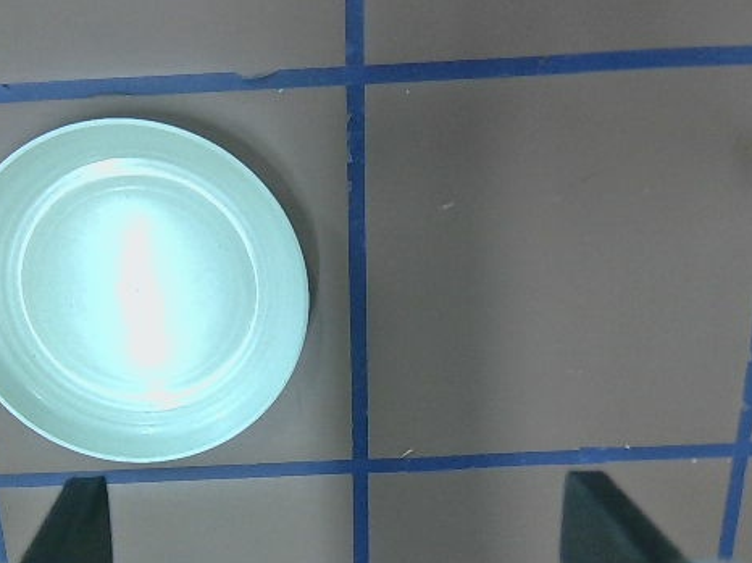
How far apart sideways are the gripper tips and the plate @ [129, 275], and in what direction? Give it in cm. Round it. Spell it out. Answer: Ten centimetres left.
Say the depth of the plate @ [129, 275]. Give it in cm. Round it. Spell it out. Answer: Forty-three centimetres.
